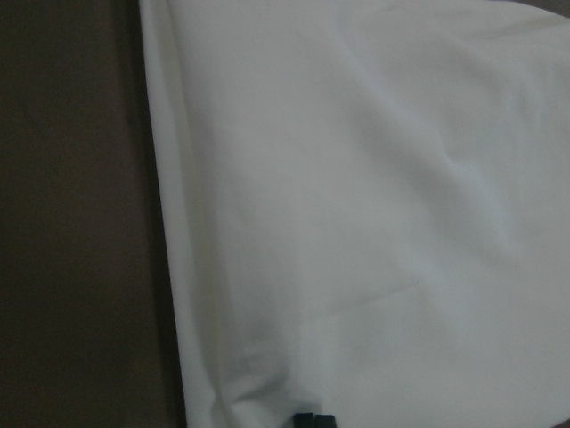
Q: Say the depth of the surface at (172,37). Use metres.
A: 0.168 m.
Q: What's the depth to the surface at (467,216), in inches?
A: 8.9 in.
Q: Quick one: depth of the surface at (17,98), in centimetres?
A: 14.0 cm.
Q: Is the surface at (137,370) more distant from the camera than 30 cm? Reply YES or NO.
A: NO.
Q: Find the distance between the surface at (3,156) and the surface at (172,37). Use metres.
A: 0.078 m.
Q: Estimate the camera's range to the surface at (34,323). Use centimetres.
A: 13.8 cm.
